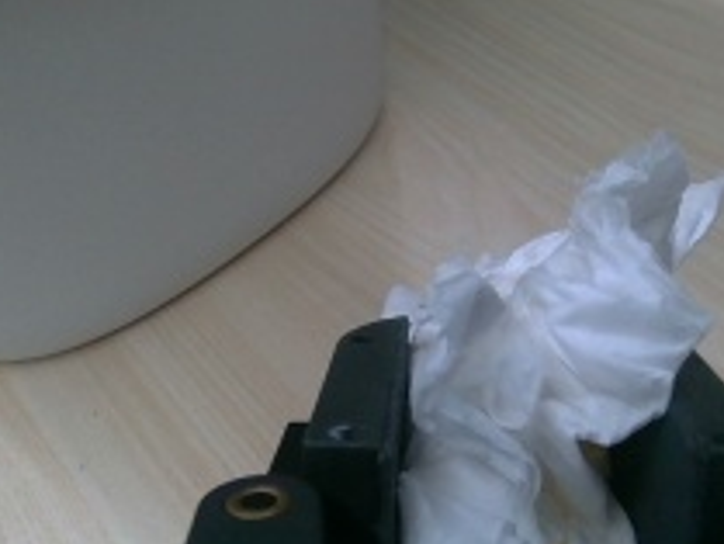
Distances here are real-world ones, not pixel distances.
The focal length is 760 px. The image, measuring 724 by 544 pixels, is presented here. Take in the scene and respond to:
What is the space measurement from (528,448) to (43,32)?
13.3cm

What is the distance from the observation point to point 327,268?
23.5 cm

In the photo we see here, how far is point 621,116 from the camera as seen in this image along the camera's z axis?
0.259 meters

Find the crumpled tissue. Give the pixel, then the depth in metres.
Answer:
(555, 414), 0.084 metres

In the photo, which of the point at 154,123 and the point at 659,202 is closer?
the point at 659,202

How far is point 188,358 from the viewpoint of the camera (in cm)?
22.1

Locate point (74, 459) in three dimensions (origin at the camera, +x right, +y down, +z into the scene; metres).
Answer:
(-0.076, 0.050, 0.205)

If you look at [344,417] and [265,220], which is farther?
[265,220]

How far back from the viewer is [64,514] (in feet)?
0.641

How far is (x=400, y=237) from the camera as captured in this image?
239 millimetres

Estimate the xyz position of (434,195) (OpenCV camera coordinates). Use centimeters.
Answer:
(2.4, -2.5, 24.7)

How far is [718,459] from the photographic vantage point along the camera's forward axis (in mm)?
68

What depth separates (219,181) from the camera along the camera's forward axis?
217 millimetres

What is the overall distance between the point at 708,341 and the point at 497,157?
94 millimetres

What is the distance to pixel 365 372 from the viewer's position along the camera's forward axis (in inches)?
3.42

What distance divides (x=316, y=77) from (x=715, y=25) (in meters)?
0.163

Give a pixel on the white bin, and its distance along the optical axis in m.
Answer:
(71,119), 0.178 m

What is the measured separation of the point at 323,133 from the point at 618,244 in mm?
162

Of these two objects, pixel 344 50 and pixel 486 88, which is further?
pixel 486 88
